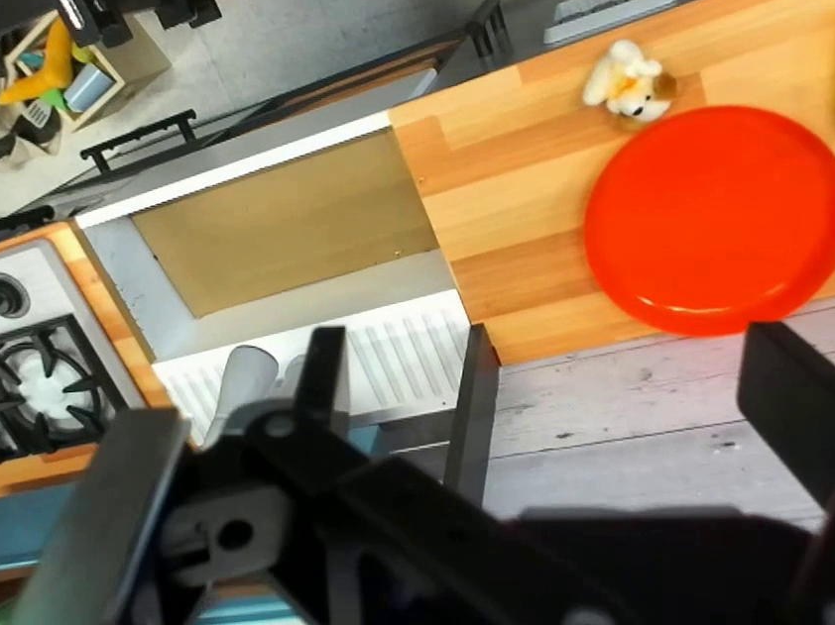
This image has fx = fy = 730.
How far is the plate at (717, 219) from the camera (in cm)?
57.4
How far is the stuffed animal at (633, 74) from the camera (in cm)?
46.2
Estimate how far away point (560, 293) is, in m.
0.610
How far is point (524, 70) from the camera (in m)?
0.533
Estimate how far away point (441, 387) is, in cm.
68.4
